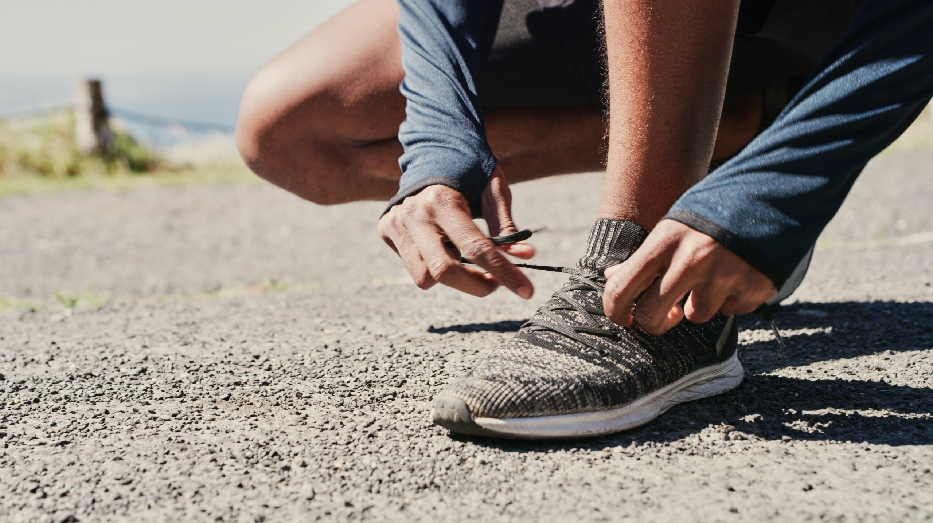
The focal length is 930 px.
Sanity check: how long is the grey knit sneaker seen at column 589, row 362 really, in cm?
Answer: 28.0 cm
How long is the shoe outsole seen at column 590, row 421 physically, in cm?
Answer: 26.6 cm
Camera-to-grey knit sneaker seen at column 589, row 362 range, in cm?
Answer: 82.6 cm
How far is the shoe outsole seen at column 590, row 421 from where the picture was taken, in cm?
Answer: 80.6 cm
